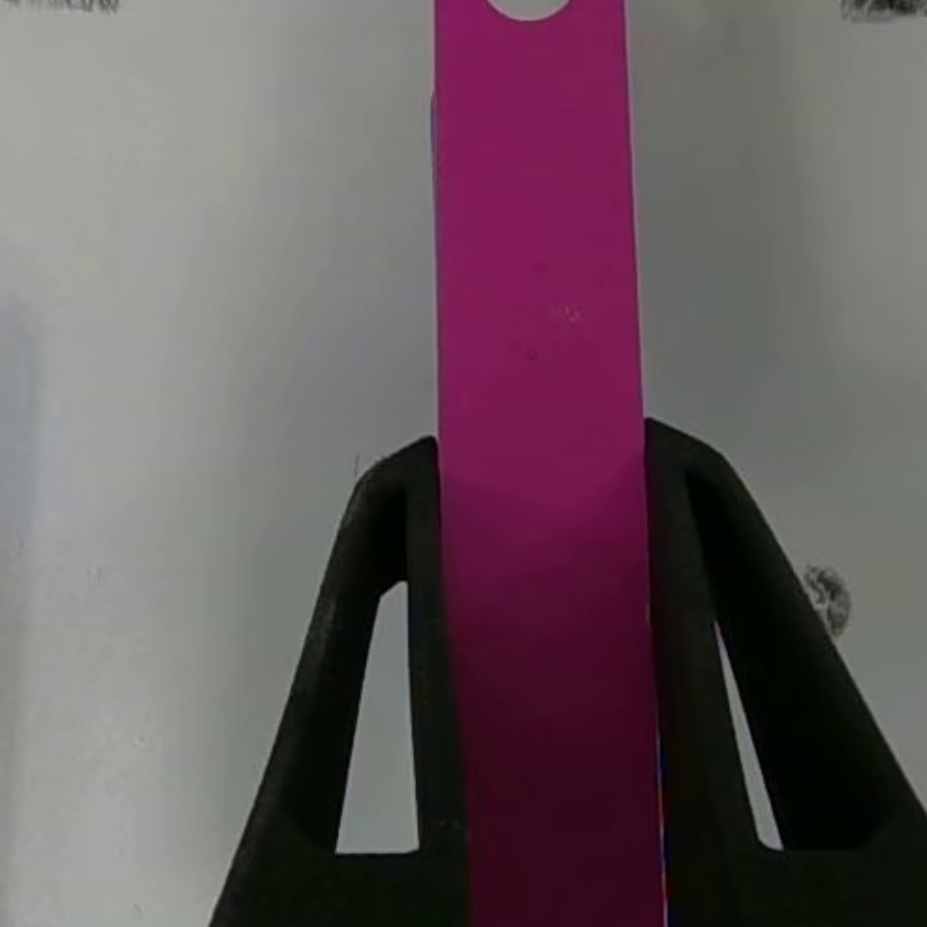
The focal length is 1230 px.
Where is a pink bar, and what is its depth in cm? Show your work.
Location: (538, 403)
Edges: (440, 492), (647, 482)
Size in the image = sqrt((647 - 440)**2 + (492 - 482)**2) = 207 px
Actual size ~ 2.1 cm
Distance from the camera = focal length * actual size / size in the image = 1230 * 2.1 / 207 = 12.5 cm
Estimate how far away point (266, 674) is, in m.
0.152
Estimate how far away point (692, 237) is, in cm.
15.0
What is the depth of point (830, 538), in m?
0.149
